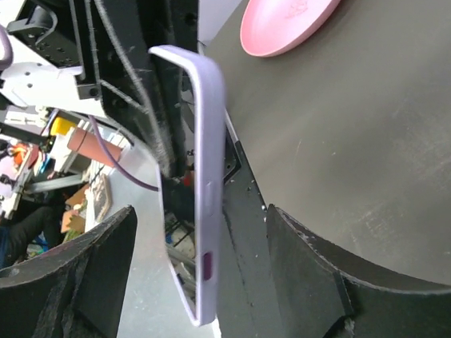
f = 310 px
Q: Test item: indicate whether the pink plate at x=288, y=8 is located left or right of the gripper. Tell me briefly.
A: My answer: right.
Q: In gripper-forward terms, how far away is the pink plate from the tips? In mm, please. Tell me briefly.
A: 409 mm along the approach axis.
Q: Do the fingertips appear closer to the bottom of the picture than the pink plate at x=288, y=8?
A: Yes.
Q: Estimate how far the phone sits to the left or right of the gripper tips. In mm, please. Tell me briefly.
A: Maybe 8 mm left.
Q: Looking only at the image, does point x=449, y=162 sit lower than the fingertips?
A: No.
